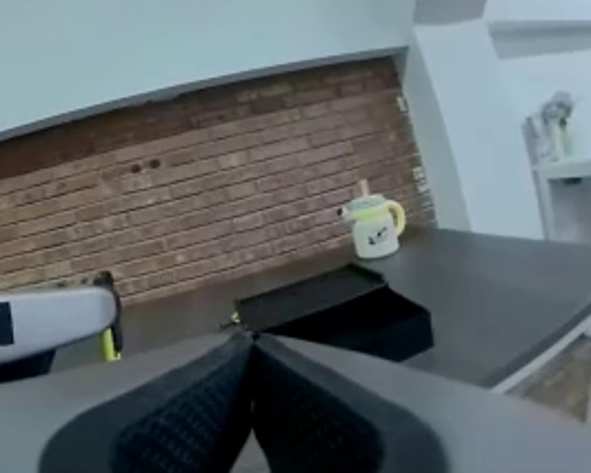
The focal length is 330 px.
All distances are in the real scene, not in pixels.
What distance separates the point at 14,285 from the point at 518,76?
249.4cm

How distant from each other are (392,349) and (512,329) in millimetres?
173

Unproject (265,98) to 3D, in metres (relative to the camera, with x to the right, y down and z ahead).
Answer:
(-0.105, -0.507, 1.168)

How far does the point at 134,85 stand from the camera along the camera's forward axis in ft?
3.04

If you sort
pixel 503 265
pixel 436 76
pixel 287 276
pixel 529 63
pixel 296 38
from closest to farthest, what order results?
1. pixel 503 265
2. pixel 287 276
3. pixel 296 38
4. pixel 436 76
5. pixel 529 63

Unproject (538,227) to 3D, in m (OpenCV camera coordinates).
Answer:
(1.059, -0.005, 1.336)

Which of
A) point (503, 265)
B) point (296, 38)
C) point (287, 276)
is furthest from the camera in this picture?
point (296, 38)

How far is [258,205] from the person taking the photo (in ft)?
3.94

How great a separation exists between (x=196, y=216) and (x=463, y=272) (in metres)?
0.85

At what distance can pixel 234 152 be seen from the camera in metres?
1.16

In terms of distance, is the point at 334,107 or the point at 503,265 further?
the point at 334,107

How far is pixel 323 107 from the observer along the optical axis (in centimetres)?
122.9

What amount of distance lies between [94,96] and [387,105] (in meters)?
1.11

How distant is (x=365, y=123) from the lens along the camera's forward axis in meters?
1.28

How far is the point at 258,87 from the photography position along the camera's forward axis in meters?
1.16

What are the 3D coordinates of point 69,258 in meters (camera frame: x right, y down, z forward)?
(-0.790, 0.104, 1.046)

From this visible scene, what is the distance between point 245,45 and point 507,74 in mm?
1374

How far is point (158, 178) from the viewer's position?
1.10 metres

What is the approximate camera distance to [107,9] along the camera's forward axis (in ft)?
2.84

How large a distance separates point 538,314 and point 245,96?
42.64 inches

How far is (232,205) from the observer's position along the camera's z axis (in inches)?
46.35

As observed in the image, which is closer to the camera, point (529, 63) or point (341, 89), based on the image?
point (341, 89)

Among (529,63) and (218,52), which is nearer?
(218,52)
